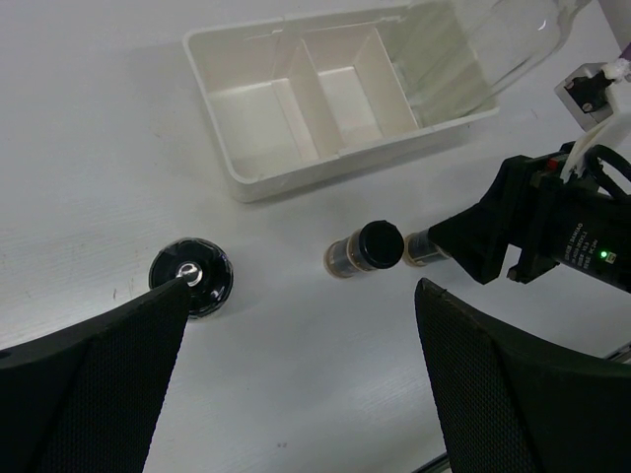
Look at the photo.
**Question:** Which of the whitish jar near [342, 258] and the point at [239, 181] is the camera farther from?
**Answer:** The whitish jar near [342, 258] is farther.

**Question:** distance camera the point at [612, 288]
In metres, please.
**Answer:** Its depth is about 0.521m.

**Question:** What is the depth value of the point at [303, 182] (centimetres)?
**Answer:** 39.5cm, roughly.

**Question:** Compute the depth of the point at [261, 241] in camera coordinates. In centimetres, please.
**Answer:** Approximately 39.9cm.

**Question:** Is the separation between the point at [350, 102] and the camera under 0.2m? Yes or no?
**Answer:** no

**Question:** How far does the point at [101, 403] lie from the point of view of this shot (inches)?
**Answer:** Somewhere near 3.5in.

